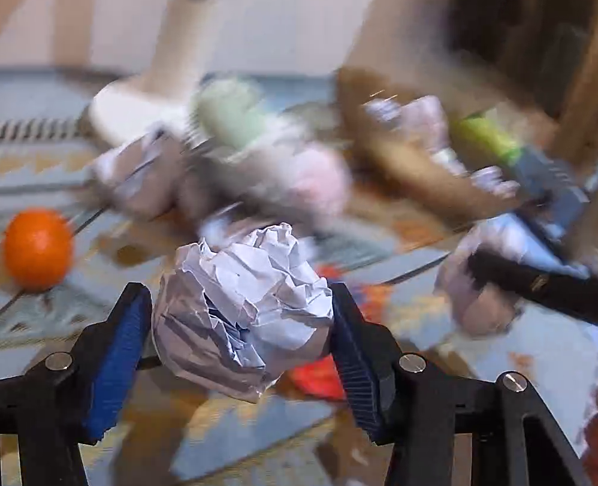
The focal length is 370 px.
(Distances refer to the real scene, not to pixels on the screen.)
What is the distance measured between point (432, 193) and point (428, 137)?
90 mm

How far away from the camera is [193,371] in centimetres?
11.1

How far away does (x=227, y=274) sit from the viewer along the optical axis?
0.343ft

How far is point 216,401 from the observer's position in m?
0.15

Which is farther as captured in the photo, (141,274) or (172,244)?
(172,244)

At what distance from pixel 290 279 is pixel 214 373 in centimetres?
3.8

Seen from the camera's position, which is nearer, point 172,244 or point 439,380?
point 439,380

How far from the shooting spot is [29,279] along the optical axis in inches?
5.13

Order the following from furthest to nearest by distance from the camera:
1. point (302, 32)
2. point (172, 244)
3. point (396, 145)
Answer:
1. point (302, 32)
2. point (396, 145)
3. point (172, 244)

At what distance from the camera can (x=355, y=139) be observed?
350 mm

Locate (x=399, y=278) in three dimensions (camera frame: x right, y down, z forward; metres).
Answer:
(0.078, 0.028, 0.276)

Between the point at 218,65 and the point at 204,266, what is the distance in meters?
0.35

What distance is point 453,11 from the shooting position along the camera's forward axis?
1.717 feet

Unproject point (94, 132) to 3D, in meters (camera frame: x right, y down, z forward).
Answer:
(-0.159, -0.085, 0.247)

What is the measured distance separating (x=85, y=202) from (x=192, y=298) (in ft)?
0.48

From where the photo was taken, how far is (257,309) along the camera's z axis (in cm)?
10.4

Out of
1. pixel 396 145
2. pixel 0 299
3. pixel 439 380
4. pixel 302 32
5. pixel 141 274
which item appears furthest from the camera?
pixel 302 32

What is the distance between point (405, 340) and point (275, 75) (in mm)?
358

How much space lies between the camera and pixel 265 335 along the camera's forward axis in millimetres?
103

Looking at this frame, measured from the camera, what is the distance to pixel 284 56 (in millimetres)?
422

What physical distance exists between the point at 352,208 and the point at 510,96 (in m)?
0.91

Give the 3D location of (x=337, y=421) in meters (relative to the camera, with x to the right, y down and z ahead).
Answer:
(0.023, 0.090, 0.171)

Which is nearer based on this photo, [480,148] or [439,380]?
[439,380]
